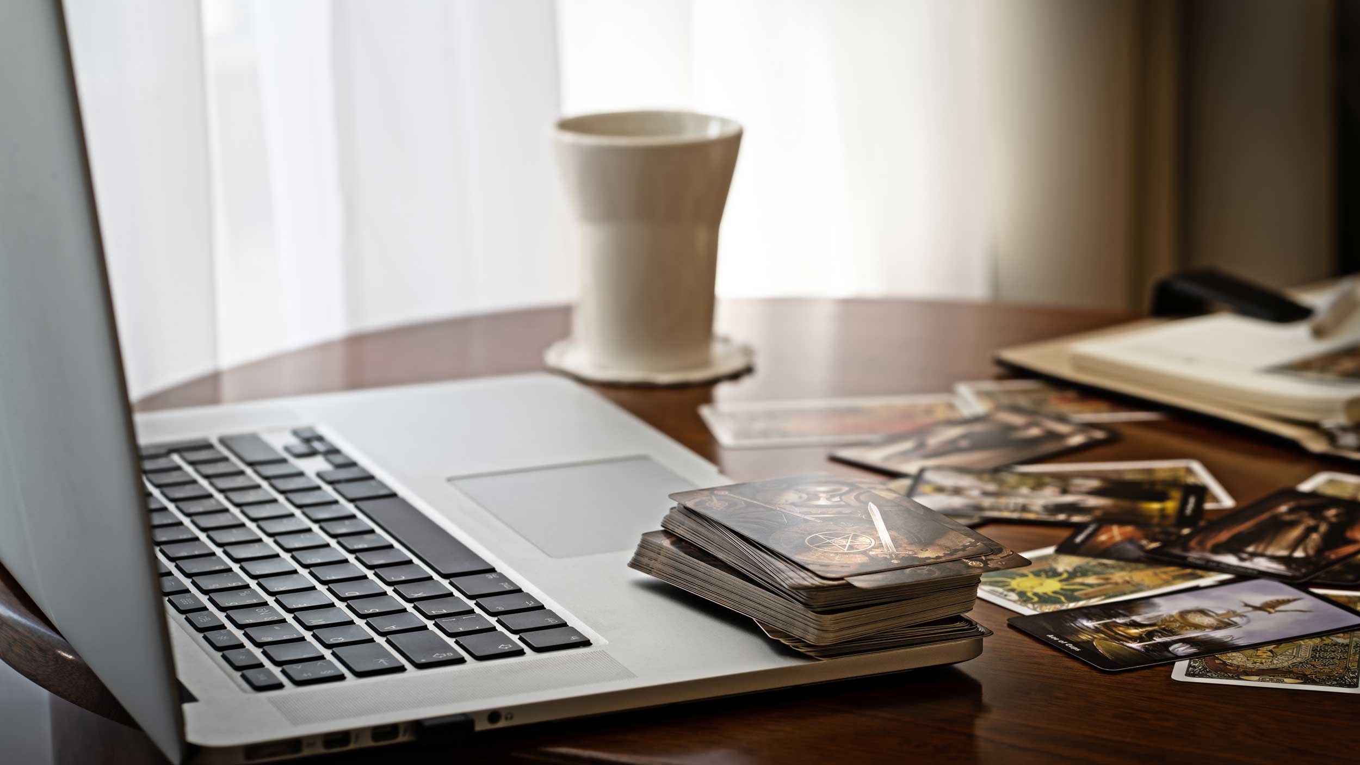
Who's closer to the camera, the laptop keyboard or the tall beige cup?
The laptop keyboard.
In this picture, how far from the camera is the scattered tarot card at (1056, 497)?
Approximately 81.1 centimetres.
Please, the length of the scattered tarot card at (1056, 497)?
Approximately 11.2 centimetres.
